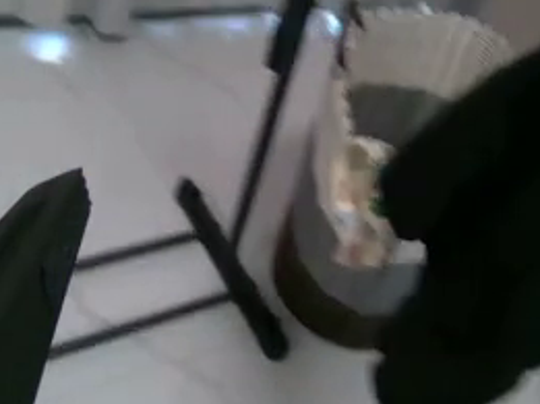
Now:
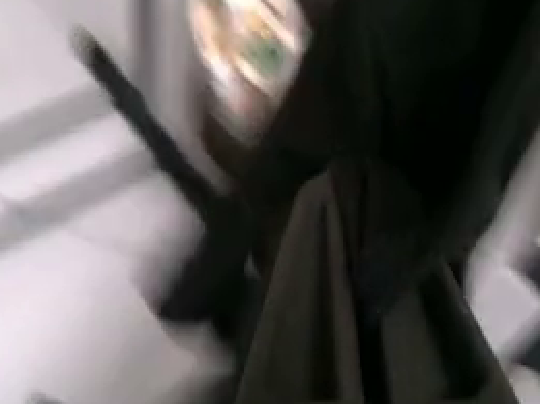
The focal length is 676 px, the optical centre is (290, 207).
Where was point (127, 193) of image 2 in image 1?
[206, 325]
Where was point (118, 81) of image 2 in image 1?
[209, 224]
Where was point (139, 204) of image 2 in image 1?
[217, 337]
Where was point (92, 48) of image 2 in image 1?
[190, 191]
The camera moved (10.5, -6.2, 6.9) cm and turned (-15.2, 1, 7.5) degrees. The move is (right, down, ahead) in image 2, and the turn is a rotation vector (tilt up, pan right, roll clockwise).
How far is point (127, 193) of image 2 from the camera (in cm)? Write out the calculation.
In image 1: (206, 325)
Lens distortion: small
Corrected for the turn = (206, 325) rotated by (15.2, -1, -7.5) degrees = (199, 156)
Shift in x = 199 − 127 = 72 px
Pixels from centre = 199 − 290 = -91 px
Depth = (focal length × move right − pixels from centre × move ahead) / shift = (676 × 10.5 − (-91) × 6.9) / 72 = (7098 − (-627.9)) / 72 = 7725.9 / 72 = 107.3 cm
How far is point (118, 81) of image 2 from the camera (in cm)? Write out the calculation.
In image 1: (209, 224)
Lens distortion: small
Corrected for the turn = (209, 224) rotated by (15.2, -1, -7.5) degrees = (186, 54)
Shift in x = 186 − 118 = 68 px
Pixels from centre = 186 − 290 = -104 px
Depth = (focal length × move right − pixels from centre × move ahead) / shift = (676 × 10.5 − (-104) × 6.9) / 68 = (7098 − (-717.6)) / 68 = 7815.6 / 68 = 114.9 cm
